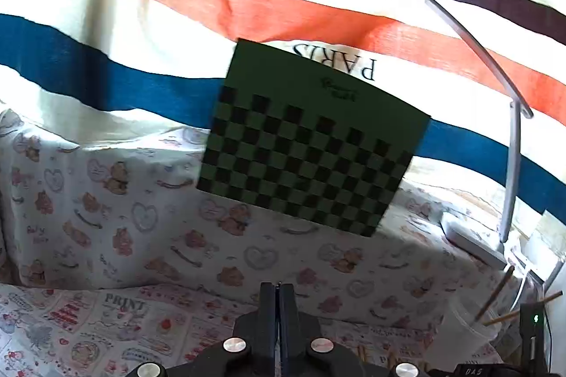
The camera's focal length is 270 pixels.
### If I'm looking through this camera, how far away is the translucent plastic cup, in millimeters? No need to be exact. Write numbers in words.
two hundred seventy-six millimetres

